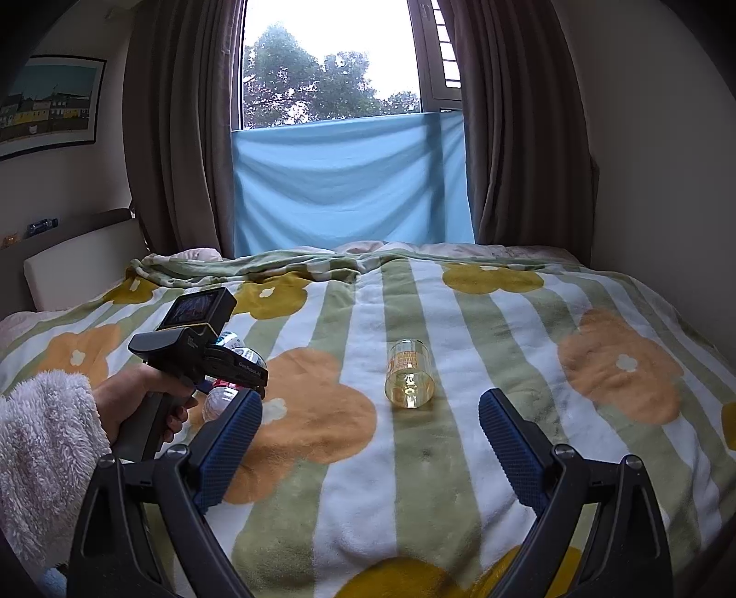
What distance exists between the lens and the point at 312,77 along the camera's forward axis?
3.014 ft

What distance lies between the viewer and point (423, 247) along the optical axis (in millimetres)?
919

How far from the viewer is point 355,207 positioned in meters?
1.142

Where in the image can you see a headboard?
(78, 258)

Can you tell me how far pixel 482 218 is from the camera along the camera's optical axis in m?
0.995

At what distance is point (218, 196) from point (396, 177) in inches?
29.65

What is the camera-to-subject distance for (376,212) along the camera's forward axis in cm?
115.3

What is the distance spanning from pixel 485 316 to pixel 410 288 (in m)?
0.173

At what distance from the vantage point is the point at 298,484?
0.233m

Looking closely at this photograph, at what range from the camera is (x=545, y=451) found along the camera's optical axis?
0.071 metres

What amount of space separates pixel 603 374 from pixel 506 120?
3.135 feet

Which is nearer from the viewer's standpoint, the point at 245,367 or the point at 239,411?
the point at 239,411

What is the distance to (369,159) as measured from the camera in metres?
1.063

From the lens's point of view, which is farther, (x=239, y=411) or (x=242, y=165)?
(x=242, y=165)

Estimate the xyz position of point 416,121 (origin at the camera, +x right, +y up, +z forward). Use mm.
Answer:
(196, 804, 991)

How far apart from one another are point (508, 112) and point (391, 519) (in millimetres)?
1198

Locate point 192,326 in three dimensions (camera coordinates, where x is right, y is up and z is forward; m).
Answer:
(-0.169, -0.014, 0.233)

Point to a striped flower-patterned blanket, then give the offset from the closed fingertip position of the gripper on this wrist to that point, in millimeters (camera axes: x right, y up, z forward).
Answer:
(460, 322), offset (155, 18, 342)

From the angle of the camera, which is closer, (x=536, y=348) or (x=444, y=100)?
(x=536, y=348)
